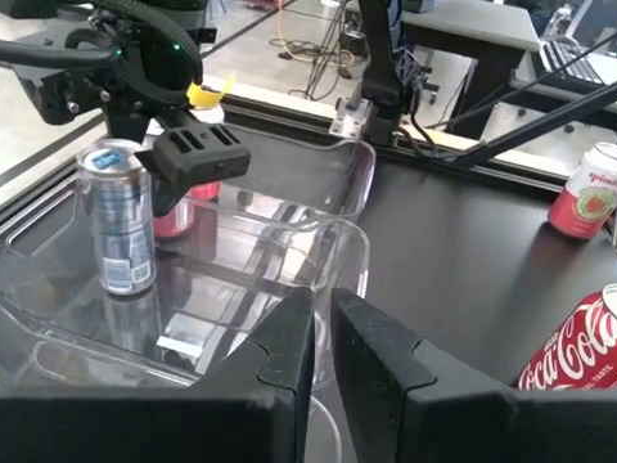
Query: how far away is pixel (321, 248) from the camera in this shot
Give it in mm.
Result: 478mm
Query: Estimate depth: pixel (447, 236). Give it in mm.
Result: 575mm
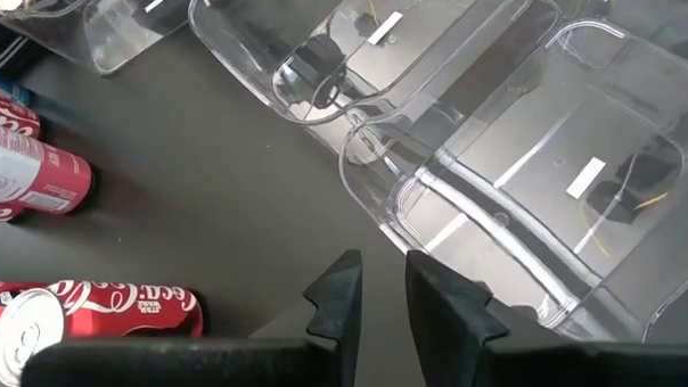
Query: how far away is pixel (474, 214) from the camera in this shot
Give it in mm.
Result: 283mm
Query: Estimate depth: pixel (178, 281). Give it in mm.
Result: 344mm
